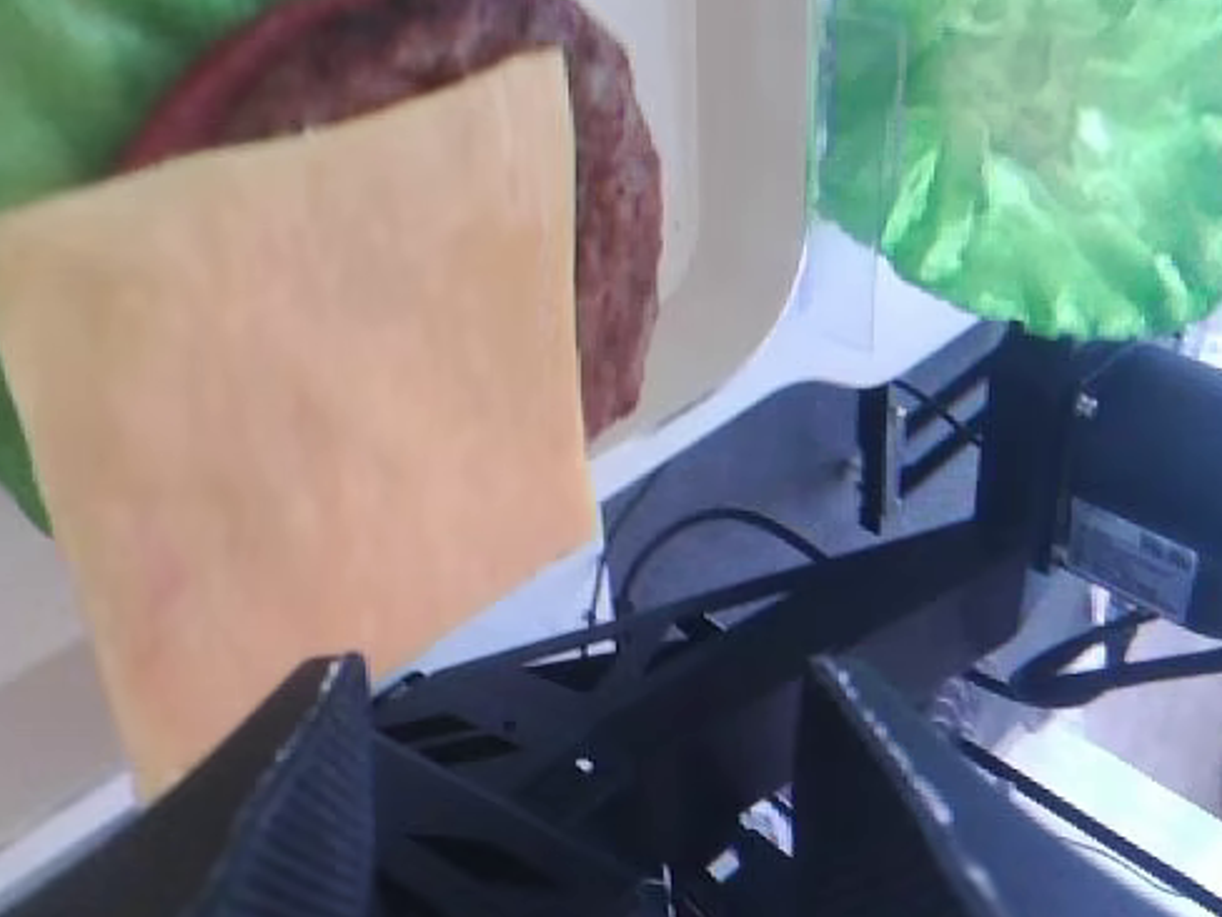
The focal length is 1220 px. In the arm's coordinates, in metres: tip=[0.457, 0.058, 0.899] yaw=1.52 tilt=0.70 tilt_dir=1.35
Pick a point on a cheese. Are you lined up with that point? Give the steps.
Cheese: pixel (289, 354)
Where the gripper would land if it went straight down: (275, 467)
Error right in the picture ≈ 0.004 m
Error up in the picture ≈ 0.015 m
Picture right, in the arm's axes = (cos(yaw), sin(yaw)) = (cos(1.52), sin(1.52)) = (0.051, 0.999)
Picture up, in the arm's axes = (-sin(yaw), cos(yaw)) = (-0.999, 0.051)
Move = error right · picture right + error up · picture up = 0.004 · (0.051, 0.999) + 0.015 · (-0.999, 0.051) = (-0.015, 0.005) m
Goal = tip + move = (0.457, 0.058) + (-0.015, 0.005) = (0.442, 0.063) m
Length of the move = √((-0.015)² + 0.005²) = 0.016 m
Lined up (within 0.02 m)? 0.016 < 0.02, so yes
